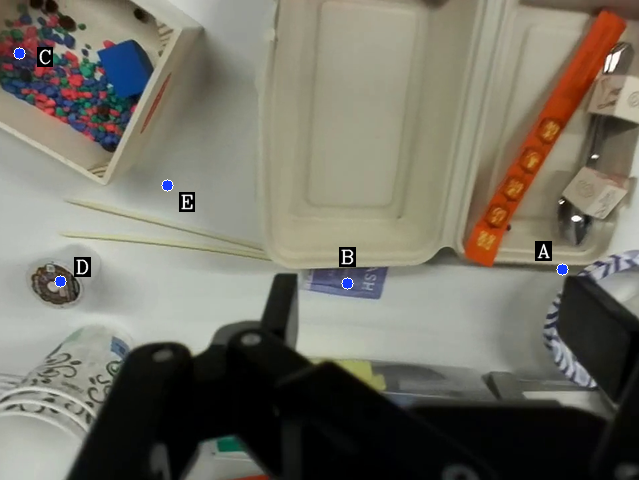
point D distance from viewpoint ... 419mm
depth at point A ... 467mm
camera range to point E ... 433mm
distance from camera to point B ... 470mm
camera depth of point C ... 388mm
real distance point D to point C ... 182mm
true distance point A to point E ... 379mm
